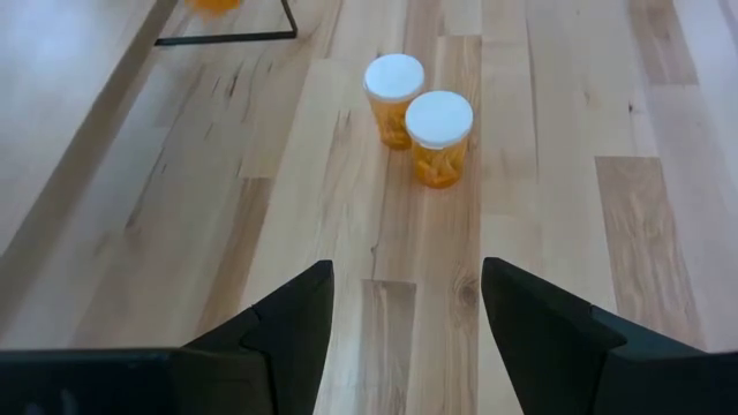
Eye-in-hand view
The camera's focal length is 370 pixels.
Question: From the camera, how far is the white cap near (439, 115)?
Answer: The camera is 0.253m from the white cap near (439, 115).

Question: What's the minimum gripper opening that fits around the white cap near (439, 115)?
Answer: 0.044m

